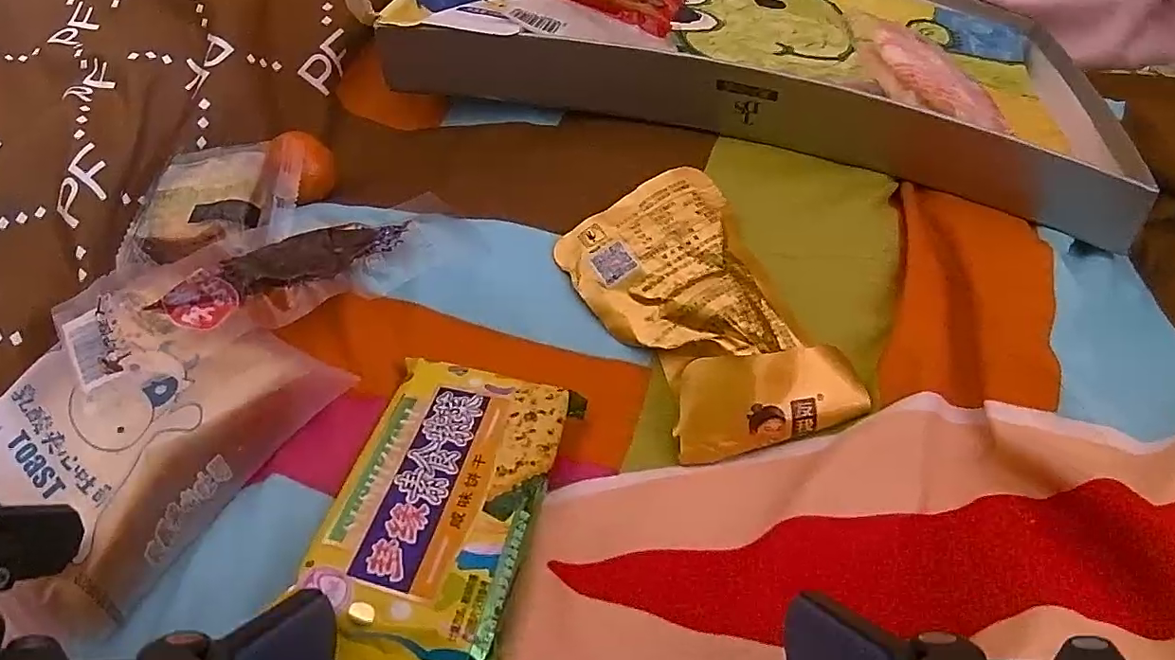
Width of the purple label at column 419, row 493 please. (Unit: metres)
about 0.016 metres
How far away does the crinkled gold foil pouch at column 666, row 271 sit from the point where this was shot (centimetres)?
about 22.2 centimetres
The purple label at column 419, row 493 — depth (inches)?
about 6.9 inches
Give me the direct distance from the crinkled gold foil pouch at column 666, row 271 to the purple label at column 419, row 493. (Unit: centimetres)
about 10.7 centimetres
